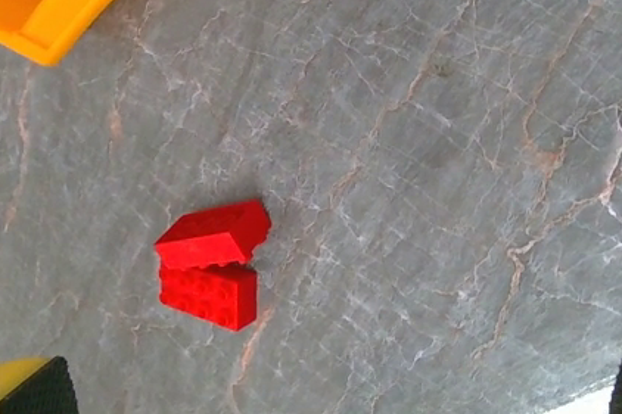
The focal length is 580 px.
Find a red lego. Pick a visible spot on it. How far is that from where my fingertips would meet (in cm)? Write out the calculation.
Where the fingertips would meet: at (341, 384), depth ≈ 9.3 cm
Red lego: at (223, 234), depth ≈ 31.2 cm
Forward = object depth - fingertip depth = 31.2 - 9.3 = 21.9 cm
Right of the fingertips ≈ -6.3 cm
Down from the fingertips ≈ 0.1 cm
Distance = √(forward² + right² + down²) = √(21.9² + (-6.3)² + 0.1²) = 22.8 cm
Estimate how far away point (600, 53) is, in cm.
23.4
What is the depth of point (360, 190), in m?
0.303
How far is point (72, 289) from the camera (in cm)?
45.4
